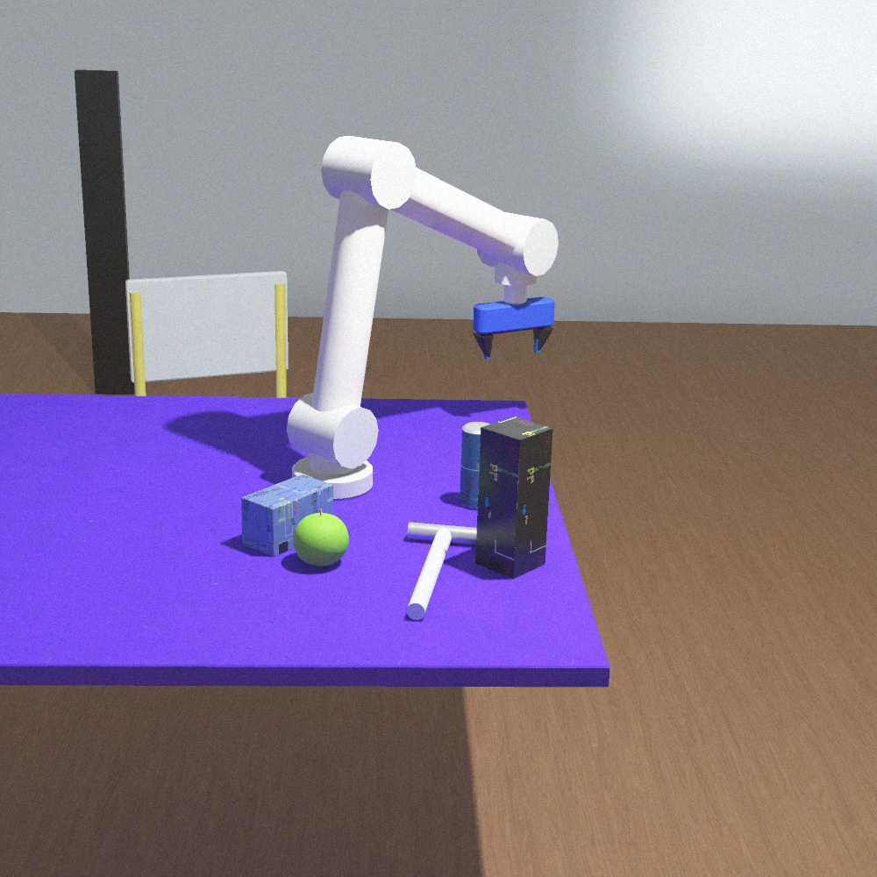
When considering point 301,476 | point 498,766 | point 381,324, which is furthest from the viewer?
point 381,324

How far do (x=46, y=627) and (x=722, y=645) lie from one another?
210.3 cm

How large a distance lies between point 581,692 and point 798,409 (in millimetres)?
2488

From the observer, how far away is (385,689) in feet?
10.291

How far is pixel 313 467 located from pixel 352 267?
0.336 metres

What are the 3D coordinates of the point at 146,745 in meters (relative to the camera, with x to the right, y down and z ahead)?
(-0.639, 0.672, 2.890)

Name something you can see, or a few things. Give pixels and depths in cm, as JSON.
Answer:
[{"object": "hammer", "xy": [434, 559], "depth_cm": 187.6}]

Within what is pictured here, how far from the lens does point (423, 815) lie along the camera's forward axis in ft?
8.778

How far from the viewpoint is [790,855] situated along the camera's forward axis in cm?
258.2

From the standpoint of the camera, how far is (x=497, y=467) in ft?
6.066

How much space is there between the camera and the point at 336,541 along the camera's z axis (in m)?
1.871

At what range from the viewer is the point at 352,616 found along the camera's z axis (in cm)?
176.0

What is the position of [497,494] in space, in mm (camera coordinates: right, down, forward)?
(84, 79, 1861)

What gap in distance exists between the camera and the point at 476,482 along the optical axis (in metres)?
2.097

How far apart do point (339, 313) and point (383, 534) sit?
361mm

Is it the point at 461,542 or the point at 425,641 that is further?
the point at 461,542

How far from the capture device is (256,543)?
1.945 metres

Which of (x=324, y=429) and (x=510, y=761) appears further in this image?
(x=510, y=761)
